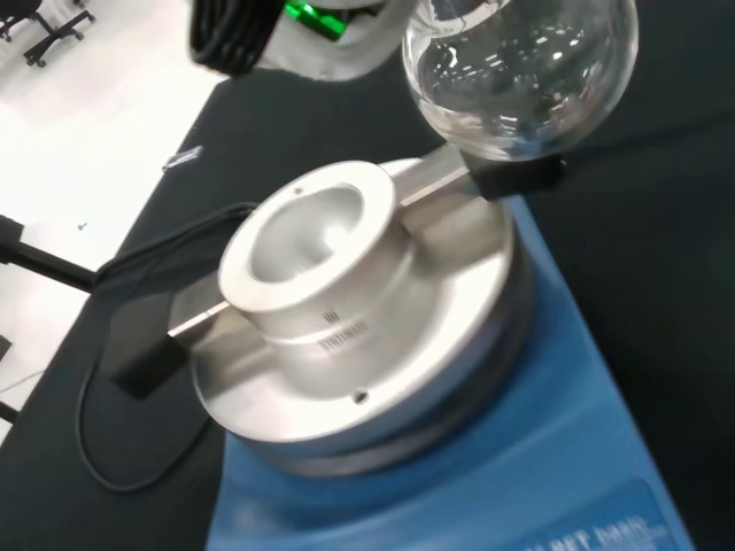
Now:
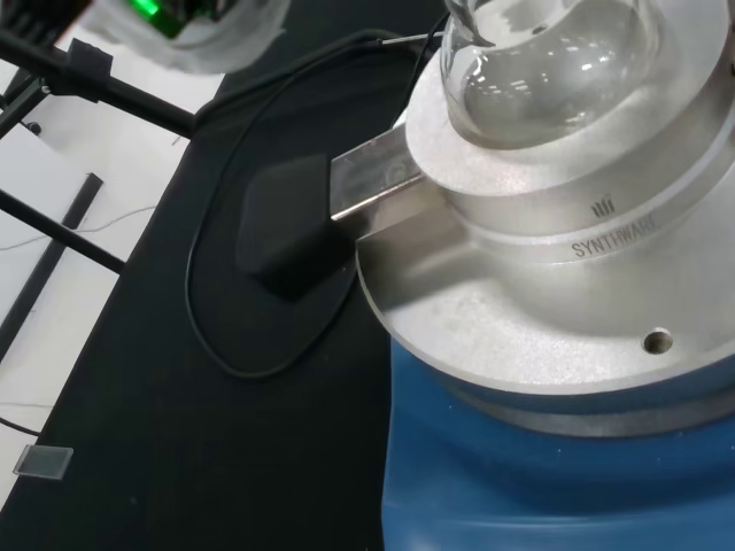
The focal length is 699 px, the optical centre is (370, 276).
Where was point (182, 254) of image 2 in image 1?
[75, 391]
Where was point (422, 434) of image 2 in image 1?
[239, 495]
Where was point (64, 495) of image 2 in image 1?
out of view
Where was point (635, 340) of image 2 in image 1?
[350, 398]
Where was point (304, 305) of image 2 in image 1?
[177, 425]
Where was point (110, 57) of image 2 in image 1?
[21, 226]
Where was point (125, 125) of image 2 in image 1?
[38, 287]
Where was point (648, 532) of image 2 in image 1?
[369, 530]
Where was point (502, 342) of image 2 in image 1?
[278, 410]
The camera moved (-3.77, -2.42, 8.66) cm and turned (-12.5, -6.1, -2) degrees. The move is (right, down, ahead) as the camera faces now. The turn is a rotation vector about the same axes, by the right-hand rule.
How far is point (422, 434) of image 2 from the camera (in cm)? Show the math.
Same point in image 1: (239, 495)
Lens distortion: small
With the camera's turn undone = (239, 495) rotated by (12.5, 6.1, 2) degrees = (314, 331)
Parallax in x = 314 - 422 = -108 px
Pixels from centre = 314 - 370 = -56 px
Depth = (focal length * move right - pixels from centre * move ahead) / parallax = (699 * (-3.77) - (-56) * 8.66) / (-108) = (-2635.23 - (-484.96)) / (-108) = -2150.27 / (-108) = 19.9 cm
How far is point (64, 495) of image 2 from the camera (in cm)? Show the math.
Same point in image 1: out of view, so can't triangulate
Depth by eye: about 38.4 cm
